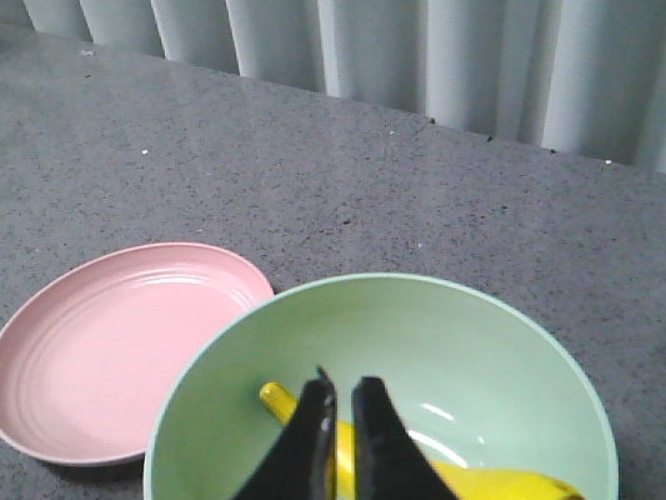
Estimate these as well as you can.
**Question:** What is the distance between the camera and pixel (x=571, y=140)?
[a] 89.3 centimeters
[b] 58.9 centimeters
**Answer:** b

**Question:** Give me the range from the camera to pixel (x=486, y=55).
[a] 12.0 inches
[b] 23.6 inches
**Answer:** b

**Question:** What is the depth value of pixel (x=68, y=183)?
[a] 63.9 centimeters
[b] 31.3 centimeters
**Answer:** a

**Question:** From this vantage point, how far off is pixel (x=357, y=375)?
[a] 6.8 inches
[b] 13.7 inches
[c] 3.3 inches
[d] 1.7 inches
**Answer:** b

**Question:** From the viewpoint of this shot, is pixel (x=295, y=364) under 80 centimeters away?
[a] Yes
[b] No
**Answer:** a

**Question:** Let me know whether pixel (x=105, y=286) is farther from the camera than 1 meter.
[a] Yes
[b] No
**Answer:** b

